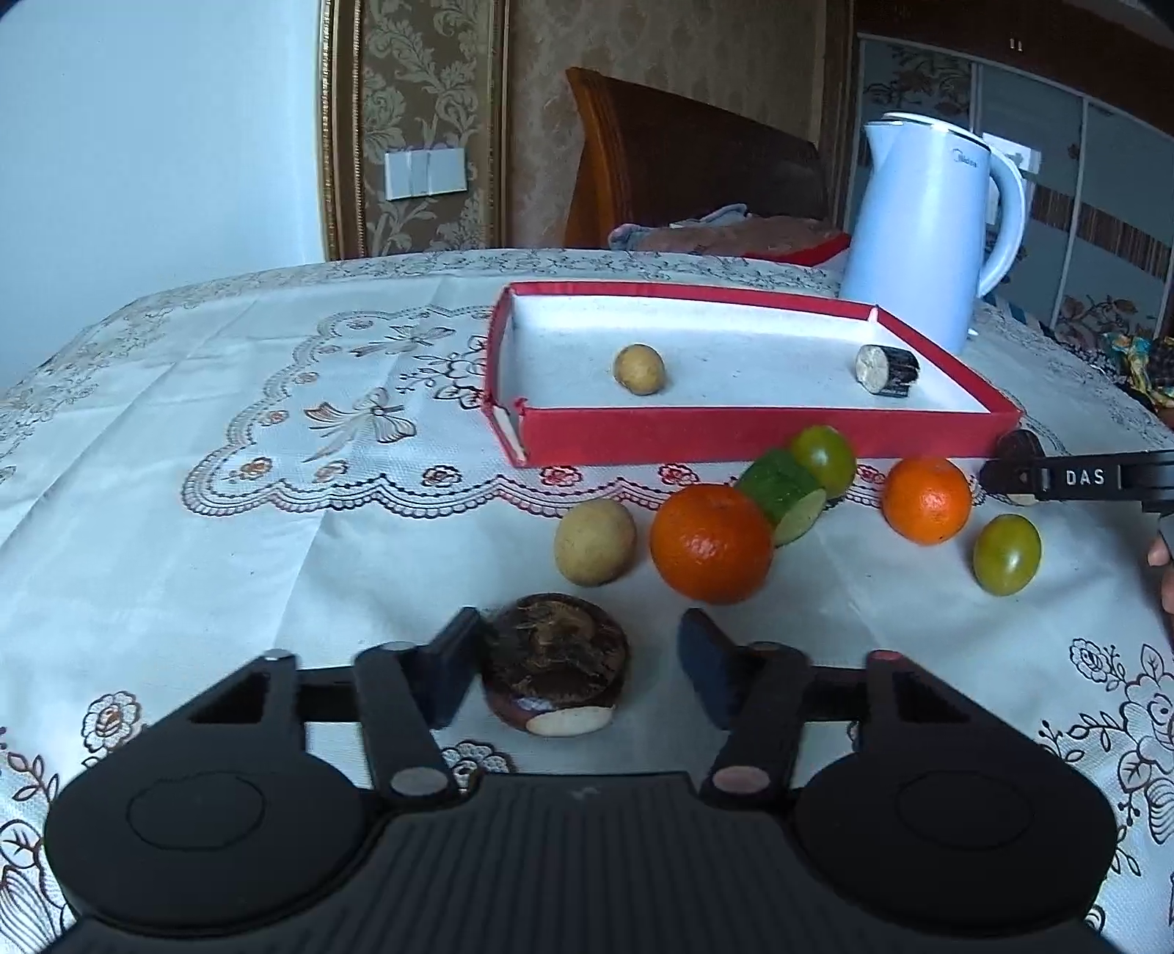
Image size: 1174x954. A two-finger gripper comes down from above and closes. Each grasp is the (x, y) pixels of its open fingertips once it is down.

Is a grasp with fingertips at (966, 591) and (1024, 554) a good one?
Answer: Yes

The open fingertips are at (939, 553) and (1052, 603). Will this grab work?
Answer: Yes

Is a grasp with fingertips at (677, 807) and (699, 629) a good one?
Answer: No

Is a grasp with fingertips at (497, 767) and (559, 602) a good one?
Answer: Yes

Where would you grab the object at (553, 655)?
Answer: [[451, 674], [660, 682]]

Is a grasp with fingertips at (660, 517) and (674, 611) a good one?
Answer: Yes

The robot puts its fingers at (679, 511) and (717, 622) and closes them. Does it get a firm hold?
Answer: Yes

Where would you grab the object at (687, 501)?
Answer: [[643, 507], [781, 625]]

